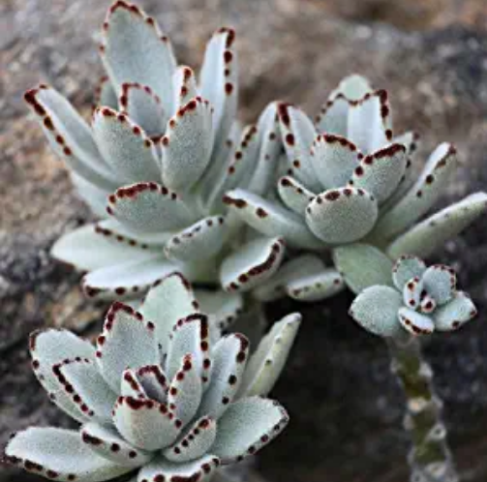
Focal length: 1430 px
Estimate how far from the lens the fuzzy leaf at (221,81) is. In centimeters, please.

56.2 centimetres

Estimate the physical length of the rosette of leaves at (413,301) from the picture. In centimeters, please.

4.3 centimetres

